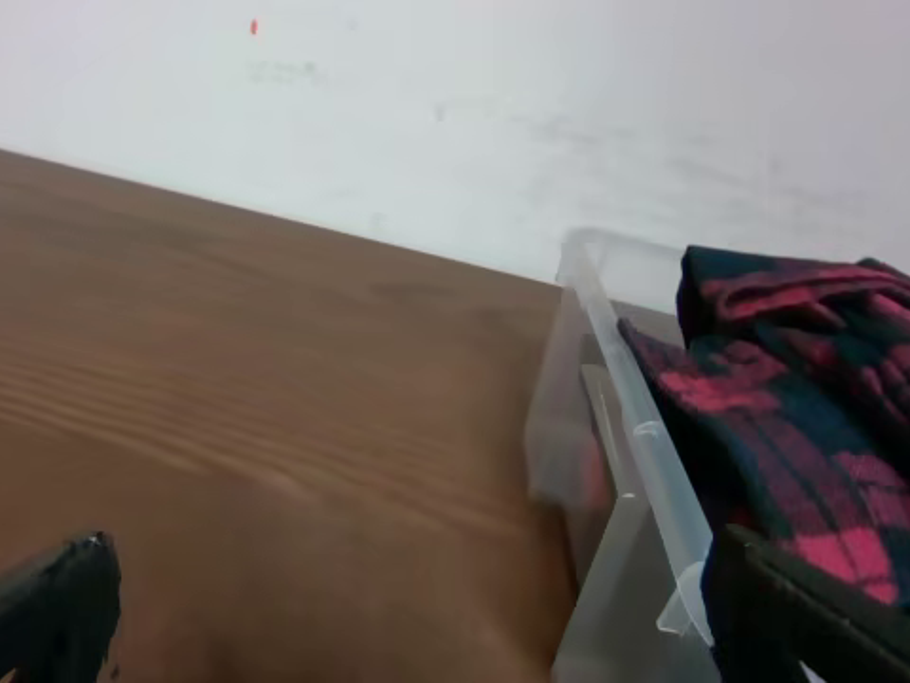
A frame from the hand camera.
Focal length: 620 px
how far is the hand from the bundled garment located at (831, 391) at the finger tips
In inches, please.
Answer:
7.9 inches
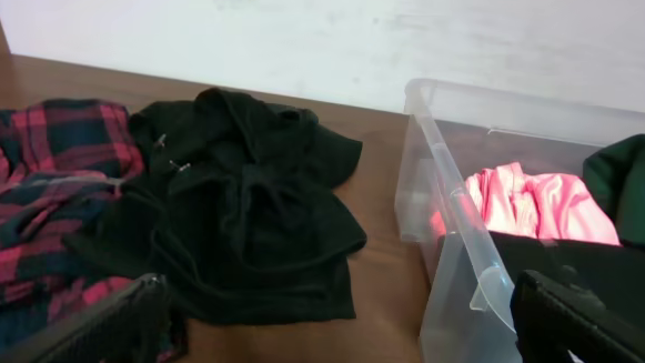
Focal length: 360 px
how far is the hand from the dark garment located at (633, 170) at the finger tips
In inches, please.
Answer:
15.3 inches
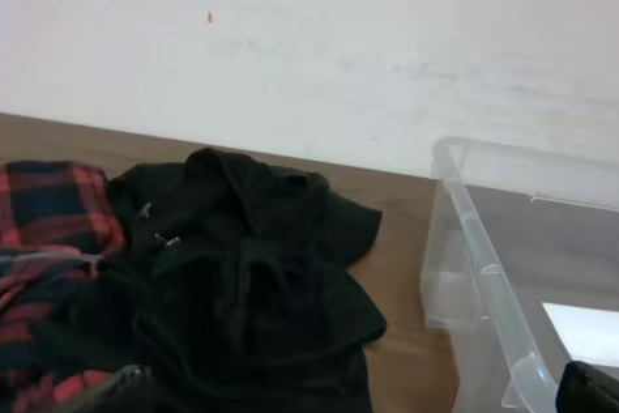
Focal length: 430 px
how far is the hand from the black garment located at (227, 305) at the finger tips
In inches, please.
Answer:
7.8 inches
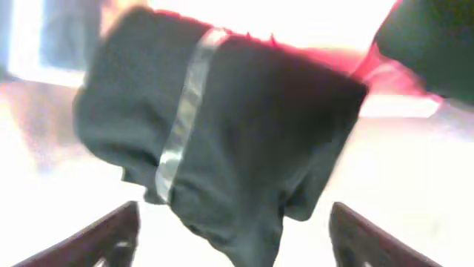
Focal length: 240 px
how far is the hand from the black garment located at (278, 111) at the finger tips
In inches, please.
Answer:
2.6 inches
